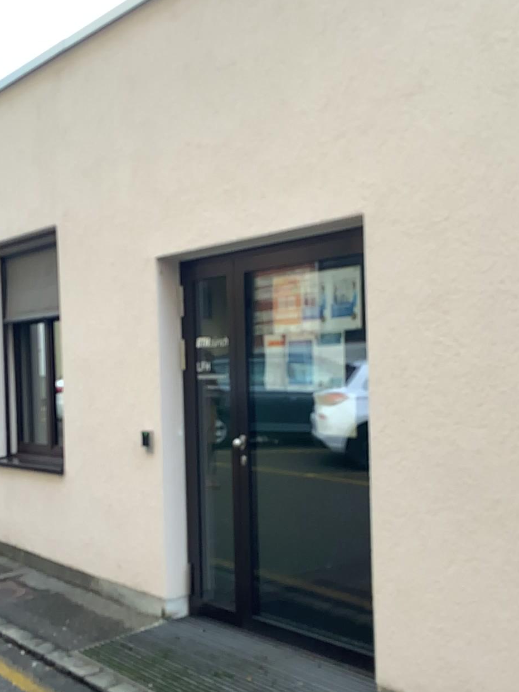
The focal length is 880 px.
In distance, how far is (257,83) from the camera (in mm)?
4473

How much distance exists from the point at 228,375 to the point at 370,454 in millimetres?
1306

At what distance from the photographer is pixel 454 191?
11.6 feet

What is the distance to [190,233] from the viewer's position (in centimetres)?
492

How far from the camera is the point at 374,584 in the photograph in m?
3.88

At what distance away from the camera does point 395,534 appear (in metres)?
3.78

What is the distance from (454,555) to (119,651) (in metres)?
2.15

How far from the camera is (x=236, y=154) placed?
4.60m

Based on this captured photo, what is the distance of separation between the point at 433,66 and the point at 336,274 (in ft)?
3.69

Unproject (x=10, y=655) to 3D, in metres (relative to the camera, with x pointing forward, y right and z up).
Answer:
(4.71, -1.35, -1.69)

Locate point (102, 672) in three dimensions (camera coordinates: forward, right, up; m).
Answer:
(4.43, -0.80, -1.67)

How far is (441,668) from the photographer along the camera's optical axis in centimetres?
357

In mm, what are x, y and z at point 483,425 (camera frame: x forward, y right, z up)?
(3425, 876, -313)

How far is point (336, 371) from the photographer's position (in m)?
4.34

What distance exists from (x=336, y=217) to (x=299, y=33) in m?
0.92

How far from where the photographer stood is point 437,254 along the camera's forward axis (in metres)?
3.61
